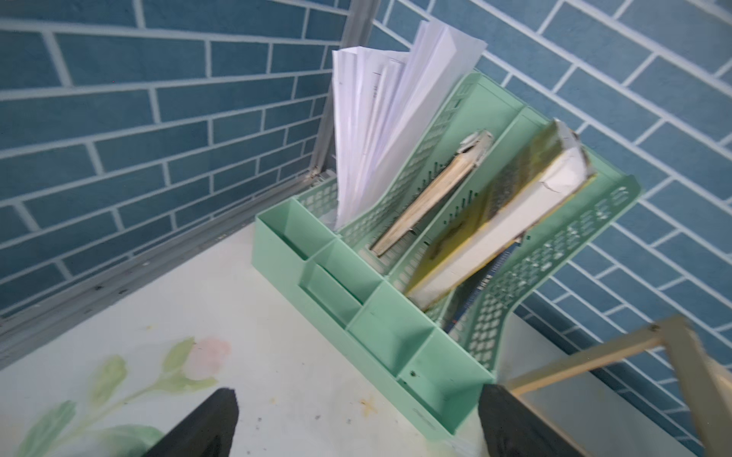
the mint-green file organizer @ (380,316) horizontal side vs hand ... right
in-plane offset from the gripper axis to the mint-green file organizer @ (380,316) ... right: 0.031 m, down: 0.152 m
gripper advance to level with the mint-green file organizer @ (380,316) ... 0.208 m
